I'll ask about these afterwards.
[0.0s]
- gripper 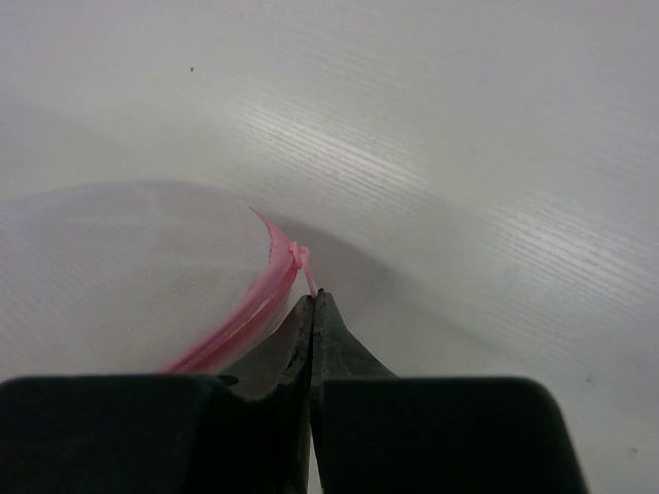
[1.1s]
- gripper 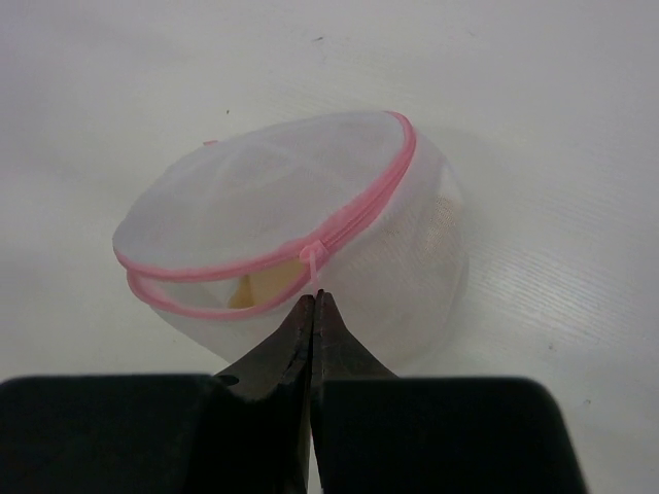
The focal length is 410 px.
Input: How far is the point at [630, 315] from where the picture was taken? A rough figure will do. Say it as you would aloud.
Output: two hundred fifty-eight millimetres
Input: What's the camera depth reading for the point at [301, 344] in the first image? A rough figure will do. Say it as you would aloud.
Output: ninety-six millimetres
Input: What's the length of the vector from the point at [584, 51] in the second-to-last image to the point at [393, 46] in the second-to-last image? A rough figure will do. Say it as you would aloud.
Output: ninety-six millimetres
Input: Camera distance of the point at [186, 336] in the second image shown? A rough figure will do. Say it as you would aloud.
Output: three hundred thirty-four millimetres
